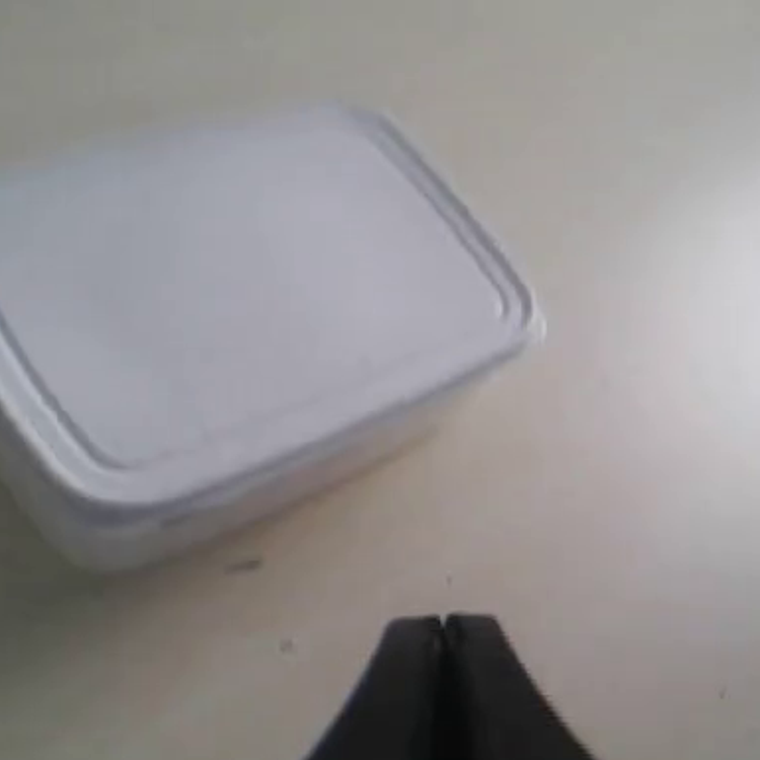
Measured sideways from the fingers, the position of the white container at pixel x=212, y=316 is 7 centimeters to the left.
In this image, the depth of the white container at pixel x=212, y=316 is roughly 31 centimeters.
